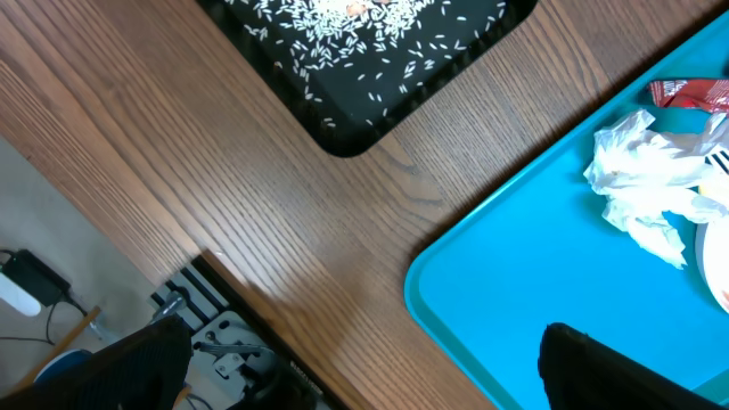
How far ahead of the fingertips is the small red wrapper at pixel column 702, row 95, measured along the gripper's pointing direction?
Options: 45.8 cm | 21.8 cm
21.8 cm
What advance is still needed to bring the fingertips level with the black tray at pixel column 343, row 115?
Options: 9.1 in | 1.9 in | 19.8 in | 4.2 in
9.1 in
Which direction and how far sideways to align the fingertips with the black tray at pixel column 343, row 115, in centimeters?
Left 1.8 cm
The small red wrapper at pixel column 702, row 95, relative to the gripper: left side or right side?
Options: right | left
right
